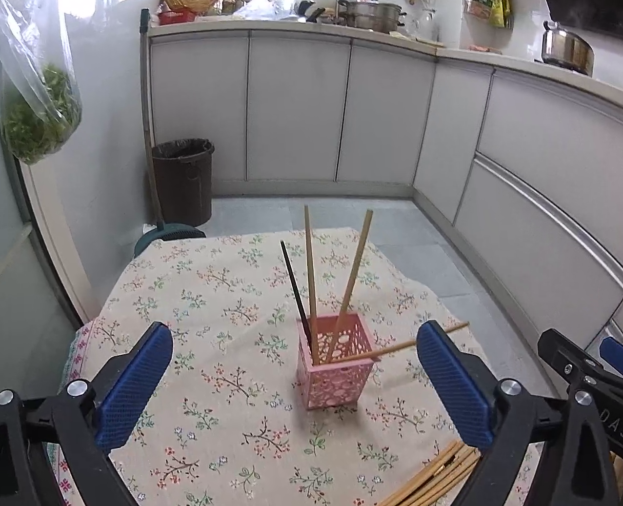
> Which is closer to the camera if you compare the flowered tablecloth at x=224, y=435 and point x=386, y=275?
The flowered tablecloth at x=224, y=435, it seems.
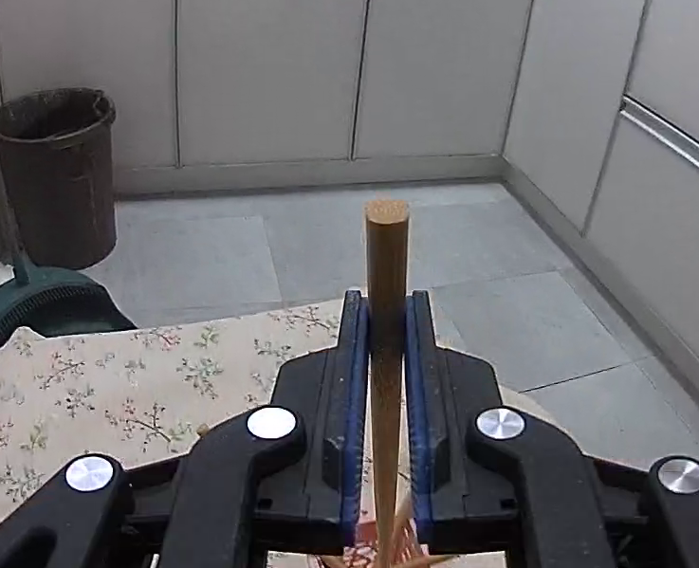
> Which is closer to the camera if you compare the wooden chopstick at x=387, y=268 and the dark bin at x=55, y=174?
The wooden chopstick, it seems.
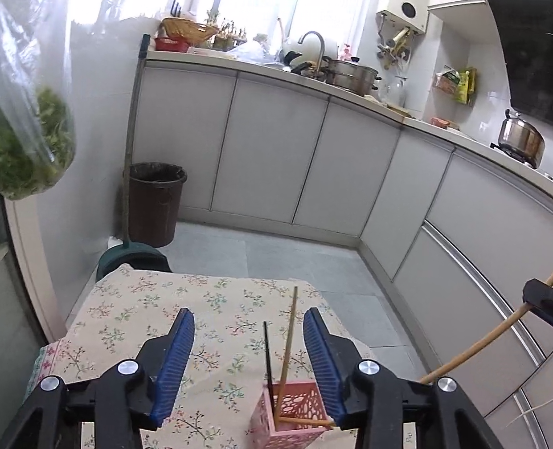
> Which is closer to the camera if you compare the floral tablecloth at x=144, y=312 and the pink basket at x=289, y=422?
The pink basket, it seems.
